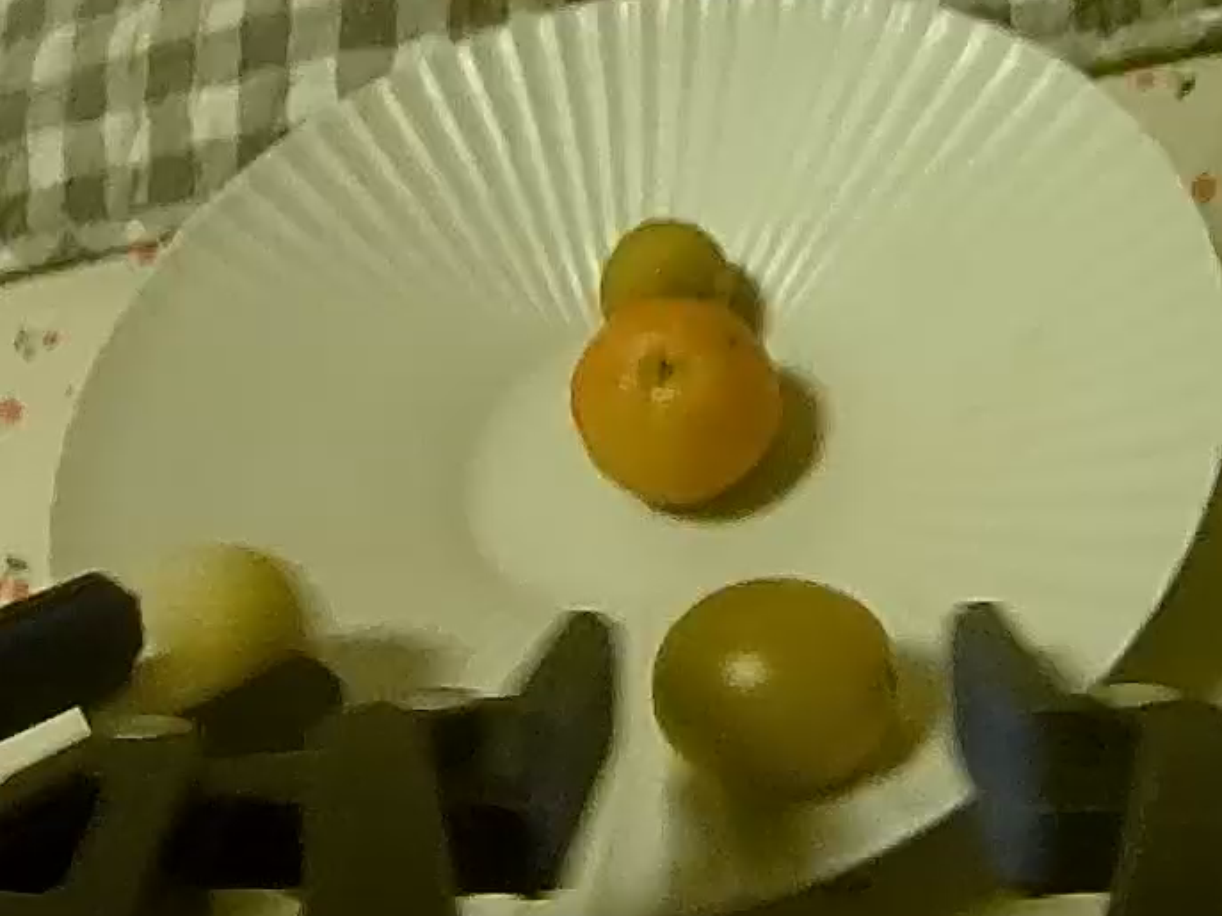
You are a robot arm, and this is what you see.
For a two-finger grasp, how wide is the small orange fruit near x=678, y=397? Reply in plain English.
Something like 0.036 meters.
